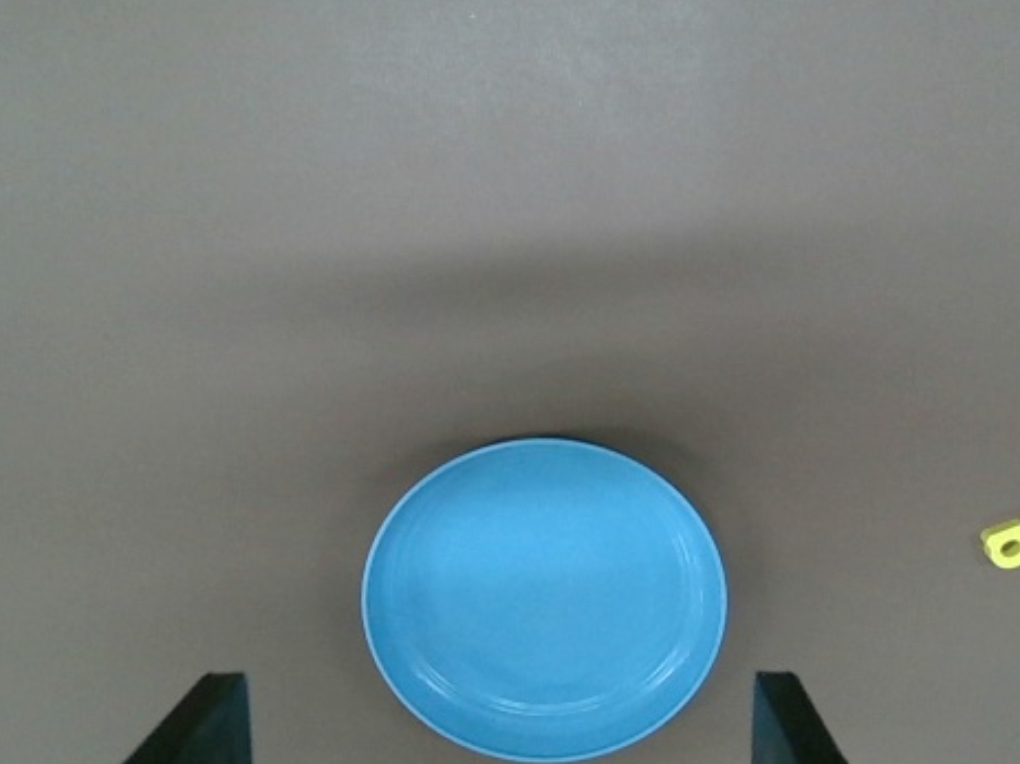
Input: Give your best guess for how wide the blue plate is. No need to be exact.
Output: Approx. 196 mm
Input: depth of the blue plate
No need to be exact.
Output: Approx. 480 mm
